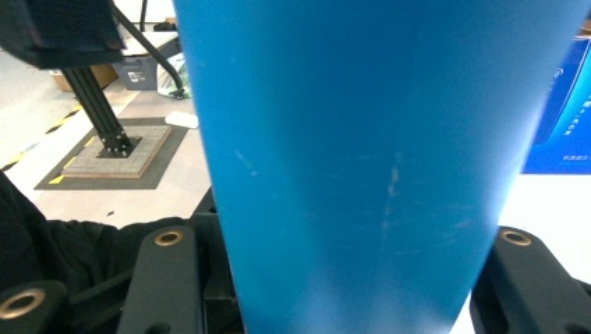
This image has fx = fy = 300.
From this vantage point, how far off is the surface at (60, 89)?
Maybe 2.30 m.
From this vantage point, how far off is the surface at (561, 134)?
Maybe 0.33 m.
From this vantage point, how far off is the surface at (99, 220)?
Maybe 1.22 m.
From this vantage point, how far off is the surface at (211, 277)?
Maybe 0.08 m.
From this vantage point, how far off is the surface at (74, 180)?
Maybe 1.42 m.
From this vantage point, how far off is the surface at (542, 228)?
Maybe 0.31 m.
